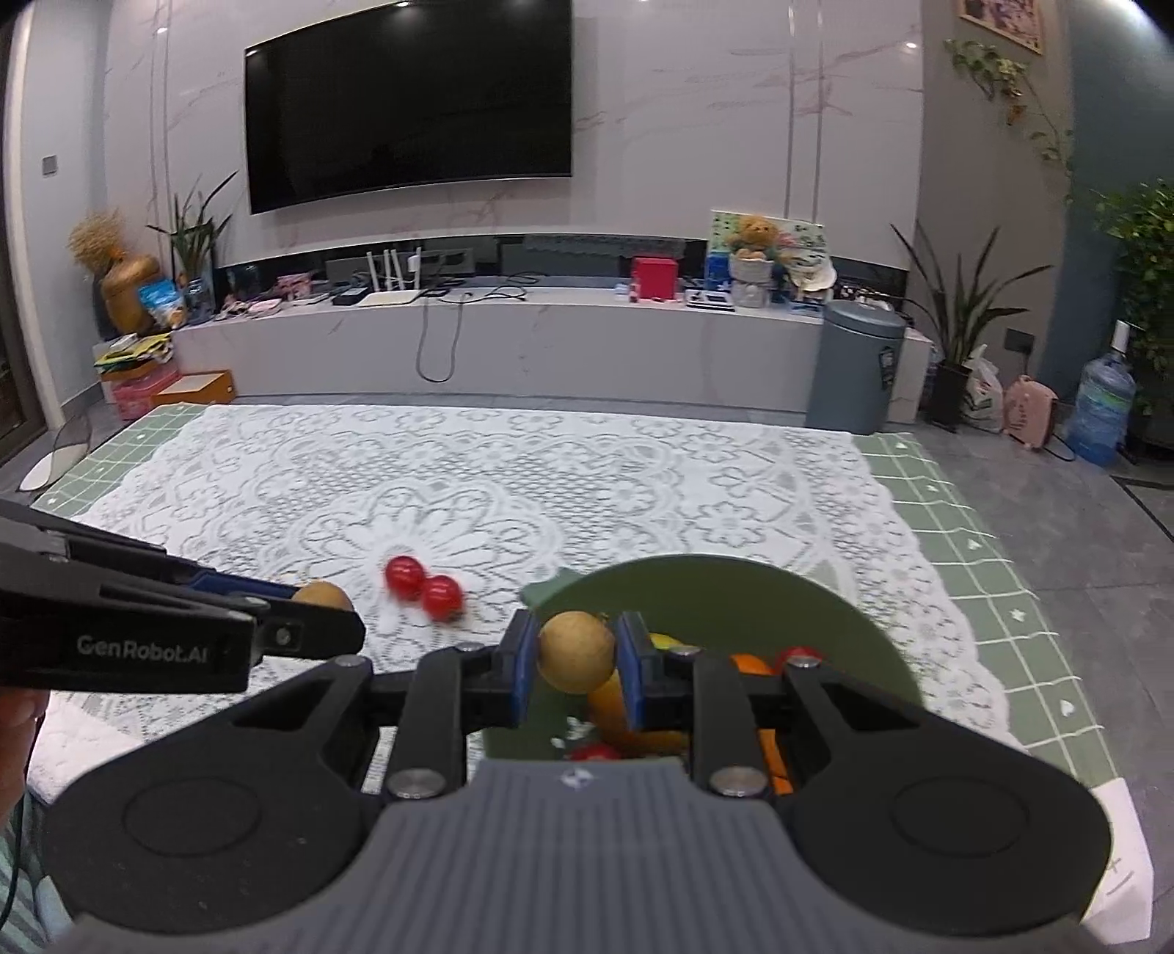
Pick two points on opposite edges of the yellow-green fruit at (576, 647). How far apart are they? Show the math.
Physical size ~ 2.3 cm
Edges: (576, 611), (576, 693)
Apparent size = 693 - 611 = 82 px
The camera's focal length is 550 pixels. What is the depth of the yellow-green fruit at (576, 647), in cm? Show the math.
Depth = focal length * physical size / apparent size = 550 * 2.3 / 82 = 15.4 cm
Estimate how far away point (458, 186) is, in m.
1.61
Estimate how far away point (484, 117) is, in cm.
140.8
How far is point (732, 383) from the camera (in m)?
1.63
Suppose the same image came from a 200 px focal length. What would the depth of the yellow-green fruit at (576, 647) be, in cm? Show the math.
Depth = focal length * physical size / apparent size = 200 * 2.3 / 82 = 5.6 cm
